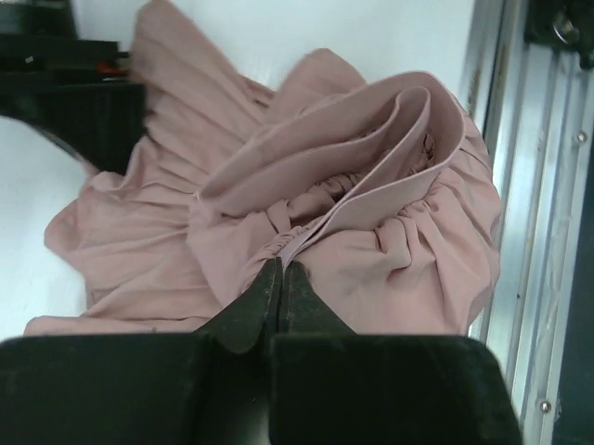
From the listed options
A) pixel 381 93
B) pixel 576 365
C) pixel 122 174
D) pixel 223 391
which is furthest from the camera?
pixel 576 365

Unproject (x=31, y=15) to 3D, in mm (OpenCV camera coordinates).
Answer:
(-139, -110, 186)

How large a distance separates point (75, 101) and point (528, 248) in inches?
14.29

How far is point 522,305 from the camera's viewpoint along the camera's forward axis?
1.029ft

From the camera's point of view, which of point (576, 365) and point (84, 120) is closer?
point (84, 120)

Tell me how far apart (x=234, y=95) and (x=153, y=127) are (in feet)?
0.21

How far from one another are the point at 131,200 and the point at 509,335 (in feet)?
1.07

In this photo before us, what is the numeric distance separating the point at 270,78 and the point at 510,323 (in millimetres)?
294

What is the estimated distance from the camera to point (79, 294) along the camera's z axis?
27.9cm

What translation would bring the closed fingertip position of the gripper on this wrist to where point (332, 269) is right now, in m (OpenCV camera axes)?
(0.020, 0.001, 0.005)

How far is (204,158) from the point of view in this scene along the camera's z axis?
26.6 centimetres

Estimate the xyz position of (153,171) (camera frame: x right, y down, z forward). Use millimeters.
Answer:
(-107, -41, 264)

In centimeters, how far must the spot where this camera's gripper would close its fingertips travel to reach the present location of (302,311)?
6.0

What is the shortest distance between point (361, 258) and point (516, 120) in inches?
10.21

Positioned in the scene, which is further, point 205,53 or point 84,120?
point 205,53

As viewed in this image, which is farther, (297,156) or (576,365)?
(576,365)

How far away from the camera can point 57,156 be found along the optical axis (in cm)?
28.6

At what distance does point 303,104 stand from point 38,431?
10.43 inches

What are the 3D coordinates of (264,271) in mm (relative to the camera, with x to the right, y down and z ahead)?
(-12, 15, 126)

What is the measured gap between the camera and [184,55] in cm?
26.4

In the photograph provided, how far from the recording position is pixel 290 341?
34 mm

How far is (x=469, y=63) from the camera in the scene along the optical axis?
0.32m

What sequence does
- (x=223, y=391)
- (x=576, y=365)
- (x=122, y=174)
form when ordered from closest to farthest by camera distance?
(x=223, y=391) → (x=122, y=174) → (x=576, y=365)

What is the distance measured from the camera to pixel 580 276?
0.32m

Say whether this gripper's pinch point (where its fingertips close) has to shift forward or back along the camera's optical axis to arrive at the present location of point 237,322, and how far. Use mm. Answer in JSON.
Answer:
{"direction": "back", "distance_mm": 66}

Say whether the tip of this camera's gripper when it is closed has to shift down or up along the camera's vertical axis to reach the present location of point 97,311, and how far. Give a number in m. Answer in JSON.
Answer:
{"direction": "down", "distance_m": 0.042}

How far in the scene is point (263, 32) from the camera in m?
0.31
